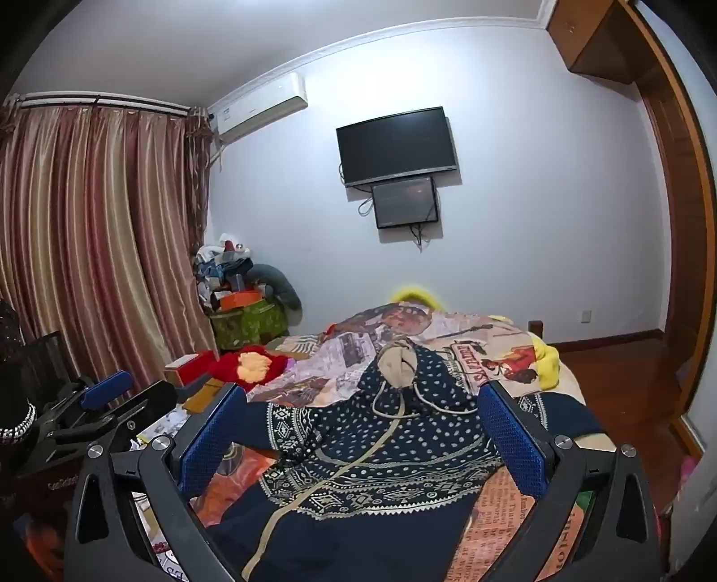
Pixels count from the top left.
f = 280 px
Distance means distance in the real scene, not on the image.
The straight-line distance between the spot at <386, 256> and the spot at <195, 388> is 1.42 m.
distance from the spot at <368, 464> to the spot at <463, 143> is roughly 1.79 m
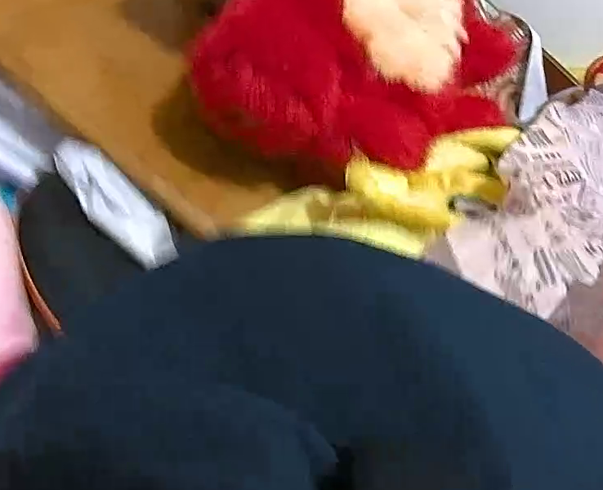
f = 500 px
The straight-line distance between the spot at <195, 57> and the spot at <534, 85> is 0.65 m.
distance from the spot at <341, 70> to the spot at <483, 0> is roughly 0.66 m
